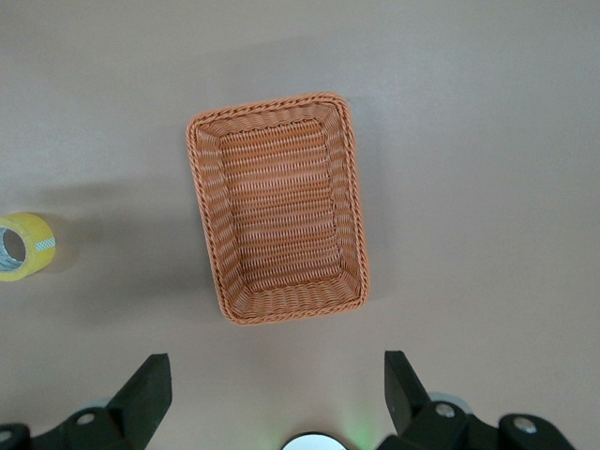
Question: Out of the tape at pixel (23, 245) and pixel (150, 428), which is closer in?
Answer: pixel (150, 428)

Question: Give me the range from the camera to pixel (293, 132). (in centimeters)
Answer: 58.1 centimeters

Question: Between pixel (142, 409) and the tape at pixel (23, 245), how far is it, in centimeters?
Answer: 67.3 centimeters

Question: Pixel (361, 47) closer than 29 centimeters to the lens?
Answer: no

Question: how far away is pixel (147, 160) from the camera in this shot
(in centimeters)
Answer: 60.0 centimeters

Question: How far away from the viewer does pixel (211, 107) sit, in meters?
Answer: 0.579 meters

